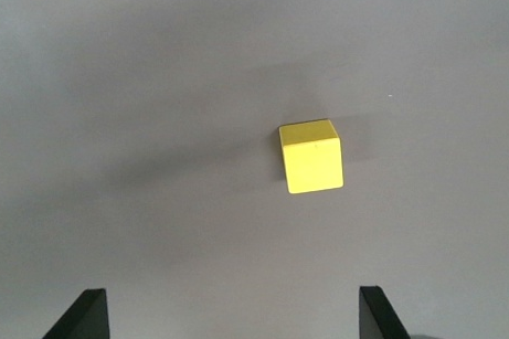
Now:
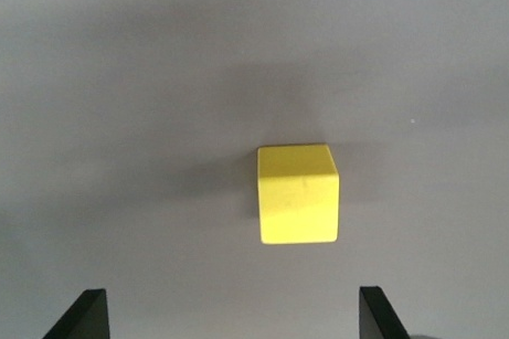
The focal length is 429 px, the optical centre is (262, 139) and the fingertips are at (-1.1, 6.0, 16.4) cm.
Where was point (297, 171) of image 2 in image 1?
[309, 139]
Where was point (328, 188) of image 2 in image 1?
[333, 147]
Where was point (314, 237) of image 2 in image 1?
[327, 185]
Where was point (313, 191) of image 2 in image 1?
[322, 151]
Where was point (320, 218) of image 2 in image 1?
[330, 169]
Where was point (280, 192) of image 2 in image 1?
[299, 154]
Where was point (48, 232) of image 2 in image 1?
[123, 203]
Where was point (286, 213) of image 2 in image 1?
[305, 168]
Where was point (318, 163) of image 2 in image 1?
[324, 132]
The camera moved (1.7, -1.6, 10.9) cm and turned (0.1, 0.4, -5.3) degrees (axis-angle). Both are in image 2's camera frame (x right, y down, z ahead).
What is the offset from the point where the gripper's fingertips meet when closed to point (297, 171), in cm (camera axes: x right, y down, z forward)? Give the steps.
Match in image 1: (309, 139)
Lens distortion: small
With the camera's turn undone = (309, 139) rotated by (-0.1, -0.4, 5.3) degrees = (306, 144)
Disparity in y = 144 - 171 = -27 px
Pixels from centre = 144 - 139 = 5 px
Depth = (focal length × move down - pixels from centre × move ahead) / disparity = (429 × (-1.6) - 5 × 10.9) / (-27) = (-686.4 - 54.5) / (-27) = -740.9 / (-27) = 27.4 cm
Right of the camera = (x - centre x) × depth / focal length = (297 - 262) × 27.4 / 429 = 2.2 cm
Down from the camera = (y - centre y) × depth / focal length = (171 - 139) × 27.4 / 429 = 2.0 cm
Offset = (right, down, depth) - fingertips = (2.2, 2.0, 27.4) - (-1.1, 6.0, 16.4) = (3.3, -4.0, 11.0) cm
Would closing now pinch that exact spot? no
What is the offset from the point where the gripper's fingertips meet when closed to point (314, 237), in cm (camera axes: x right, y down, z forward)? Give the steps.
Match in image 1: (327, 185)
Lens distortion: small
With the camera's turn undone = (327, 185) rotated by (-0.1, -0.4, 5.3) degrees = (319, 191)
Disparity in y = 191 - 237 = -46 px
Pixels from centre = 191 - 139 = 52 px
Depth = (focal length × move down - pixels from centre × move ahead) / disparity = (429 × (-1.6) - 52 × 10.9) / (-46) = (-686.4 - 566.8) / (-46) = -1253.2 / (-46) = 27.2 cm
Right of the camera = (x - centre x) × depth / focal length = (314 - 262) × 27.2 / 429 = 3.3 cm
Down from the camera = (y - centre y) × depth / focal length = (237 - 139) × 27.2 / 429 = 6.2 cm
Offset = (right, down, depth) - fingertips = (3.3, 6.2, 27.2) - (-1.1, 6.0, 16.4) = (4.4, 0.2, 10.8) cm
Would closing now pinch that exact spot? no
